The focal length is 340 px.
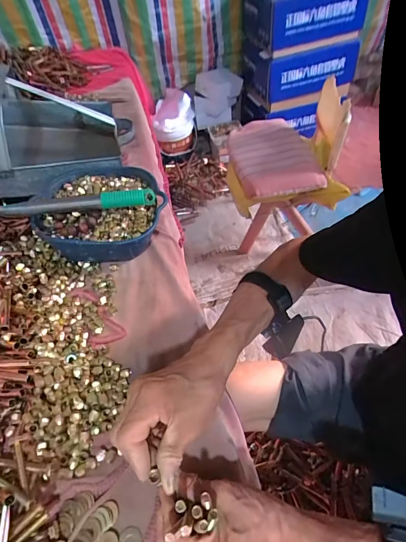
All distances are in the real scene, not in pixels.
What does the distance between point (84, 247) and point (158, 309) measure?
0.522 feet

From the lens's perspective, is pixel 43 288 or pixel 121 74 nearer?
pixel 43 288

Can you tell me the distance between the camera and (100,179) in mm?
679

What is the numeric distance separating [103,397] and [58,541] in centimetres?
15.1

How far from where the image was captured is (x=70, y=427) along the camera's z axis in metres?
0.43

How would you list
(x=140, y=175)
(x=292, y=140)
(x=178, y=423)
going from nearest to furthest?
(x=178, y=423) → (x=140, y=175) → (x=292, y=140)

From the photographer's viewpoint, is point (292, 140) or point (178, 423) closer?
point (178, 423)

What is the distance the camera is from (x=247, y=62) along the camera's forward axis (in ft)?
5.37

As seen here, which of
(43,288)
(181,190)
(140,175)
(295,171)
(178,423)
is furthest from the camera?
(181,190)

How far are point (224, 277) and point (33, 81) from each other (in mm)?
929

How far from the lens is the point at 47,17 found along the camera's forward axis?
1.24 m

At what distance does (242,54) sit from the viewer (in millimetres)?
1619

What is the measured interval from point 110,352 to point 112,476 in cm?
16.5

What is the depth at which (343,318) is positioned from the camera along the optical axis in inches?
41.12

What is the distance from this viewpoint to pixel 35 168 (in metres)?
0.68

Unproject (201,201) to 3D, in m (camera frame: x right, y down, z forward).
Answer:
(-0.008, -0.298, 1.480)

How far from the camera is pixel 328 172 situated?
3.285ft

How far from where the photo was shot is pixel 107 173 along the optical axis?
2.271 feet

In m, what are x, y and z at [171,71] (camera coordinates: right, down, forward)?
(-0.145, -0.932, 1.604)

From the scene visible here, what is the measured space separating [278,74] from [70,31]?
0.84 m

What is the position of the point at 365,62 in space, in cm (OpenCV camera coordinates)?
(87.8, -112.5, 185.5)

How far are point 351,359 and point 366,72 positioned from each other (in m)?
1.94

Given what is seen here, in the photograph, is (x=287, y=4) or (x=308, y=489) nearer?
(x=308, y=489)
